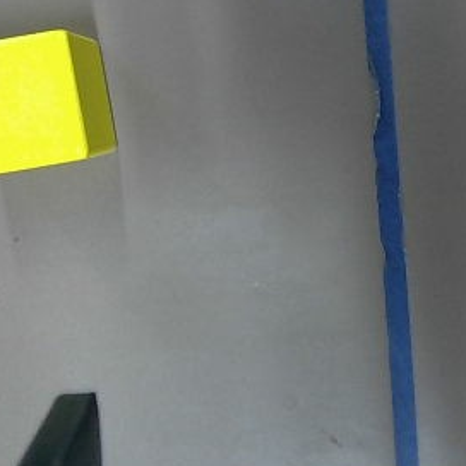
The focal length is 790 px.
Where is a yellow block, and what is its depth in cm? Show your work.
Pixel: (28, 105)
Opposite edges: (16, 36), (39, 166)
Size in the image = √((39 - 16)² + (166 - 36)²) = 132 px
True size ≈ 4.9 cm
Distance from the camera = focal length × true size / size in the image = 790 × 4.9 / 132 = 29.3 cm
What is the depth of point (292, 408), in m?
0.35
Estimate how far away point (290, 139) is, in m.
0.34
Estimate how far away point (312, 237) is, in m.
0.34
